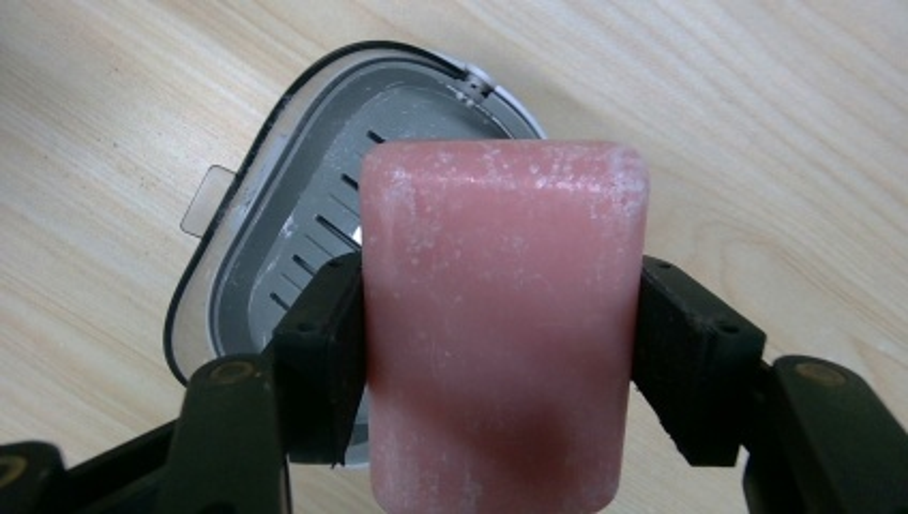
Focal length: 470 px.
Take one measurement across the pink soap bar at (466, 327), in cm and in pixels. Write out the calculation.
Physical span ≈ 4.9 cm
Endpoints: (369, 327), (632, 327)
Span in pixels = 632 - 369 = 263 px
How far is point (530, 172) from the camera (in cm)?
7.7
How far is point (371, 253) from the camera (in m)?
0.084
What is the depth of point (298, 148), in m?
0.142
